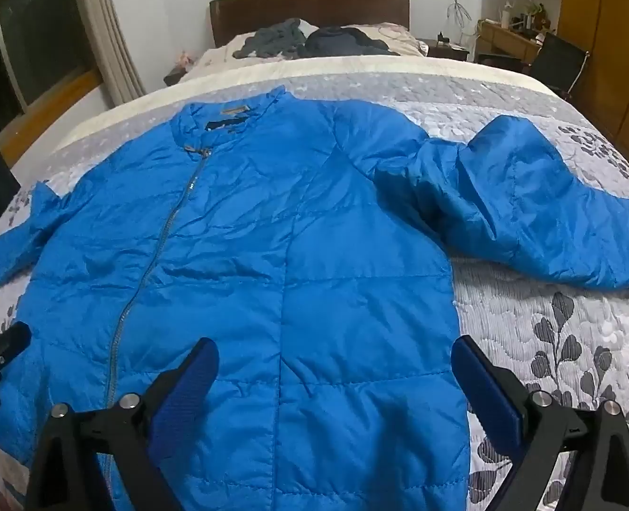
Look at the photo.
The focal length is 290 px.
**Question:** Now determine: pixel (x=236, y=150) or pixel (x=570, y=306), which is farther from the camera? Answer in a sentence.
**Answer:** As for pixel (x=236, y=150) and pixel (x=570, y=306), the farther away is pixel (x=236, y=150).

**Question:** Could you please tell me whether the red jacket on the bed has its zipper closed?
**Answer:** The jacket is blue, not red; its zipper looks closed.

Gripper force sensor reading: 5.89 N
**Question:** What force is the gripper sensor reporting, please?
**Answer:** 5.89 N

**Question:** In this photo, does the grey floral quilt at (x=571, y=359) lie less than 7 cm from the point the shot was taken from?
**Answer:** No

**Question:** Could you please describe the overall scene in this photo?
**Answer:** A blue quilted jacket is spread out on a bed covered with a patterned quilt, with dark gripper fingers visible in the foreground. Behind it are a wooden headboard, some dark fabric piled on the bed, and a desk with a chair to the right. A curtain hangs beside a window on the left.

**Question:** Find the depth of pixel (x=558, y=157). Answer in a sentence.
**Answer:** The camera's distance to pixel (x=558, y=157) comes out to 19.7 cm.

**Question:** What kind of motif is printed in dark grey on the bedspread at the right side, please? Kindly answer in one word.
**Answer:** Leaves

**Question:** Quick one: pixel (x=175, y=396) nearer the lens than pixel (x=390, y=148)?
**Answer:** Yes

